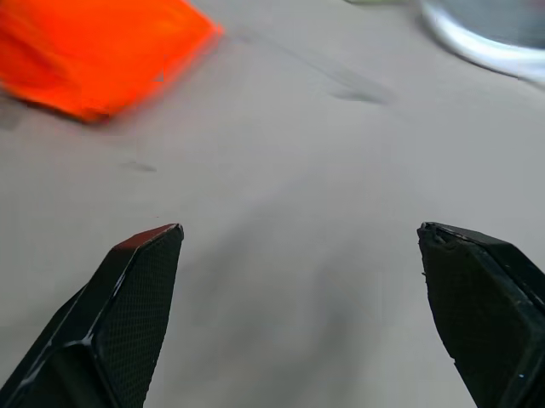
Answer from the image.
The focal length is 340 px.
Operator: What's nearer the camera in this picture, the spot at pixel (485, 359) or the spot at pixel (187, 50)?
Robot: the spot at pixel (485, 359)
Operator: Which is further off, the spot at pixel (325, 78) or the spot at pixel (480, 74)?
Robot: the spot at pixel (480, 74)
Operator: Next, the distance between the spot at pixel (480, 74) and the spot at pixel (489, 72). Report lengths in m.
Robot: 0.018 metres
Operator: Tell me: the spot at pixel (489, 72) or the spot at pixel (165, 280), which is nearer the camera?
Robot: the spot at pixel (165, 280)
